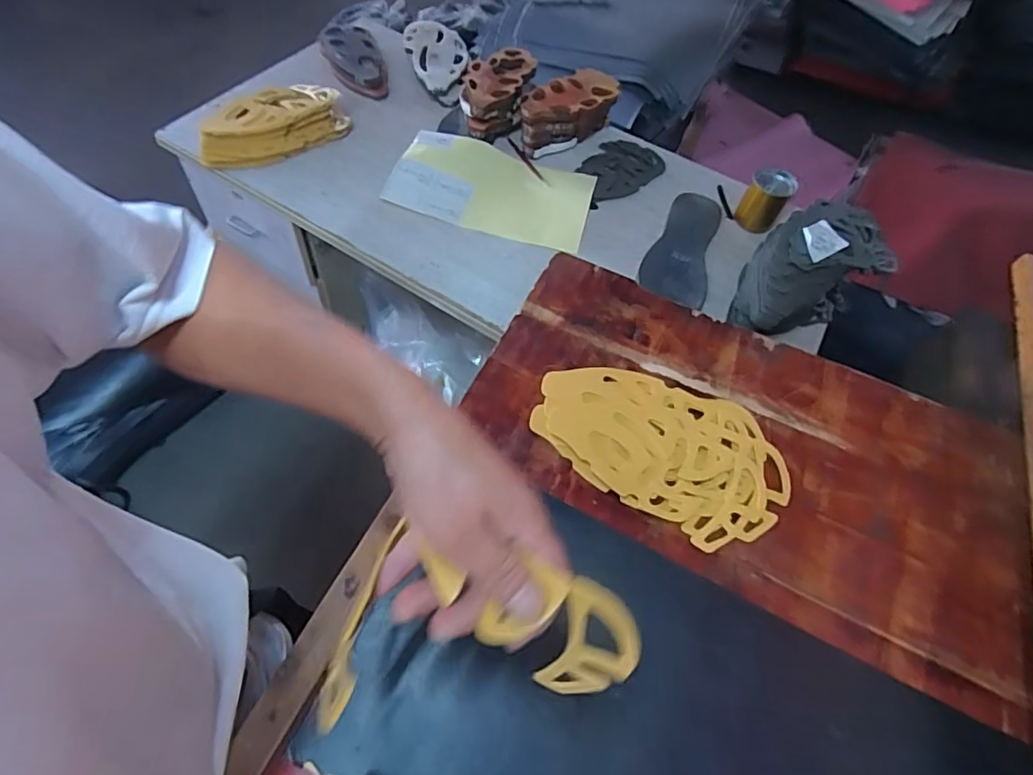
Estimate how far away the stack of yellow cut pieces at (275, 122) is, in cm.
99.7
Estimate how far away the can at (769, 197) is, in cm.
94.9
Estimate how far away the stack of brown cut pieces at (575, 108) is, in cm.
105.6
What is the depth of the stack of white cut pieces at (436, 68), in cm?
115.4
